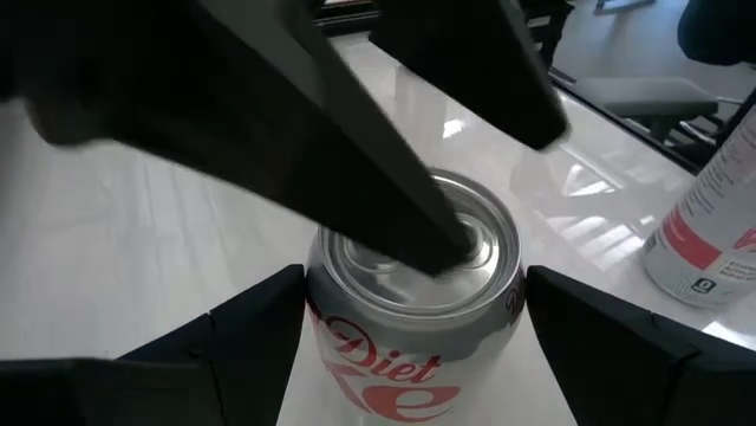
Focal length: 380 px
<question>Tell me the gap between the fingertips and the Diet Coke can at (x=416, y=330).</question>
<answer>0.018 m</answer>
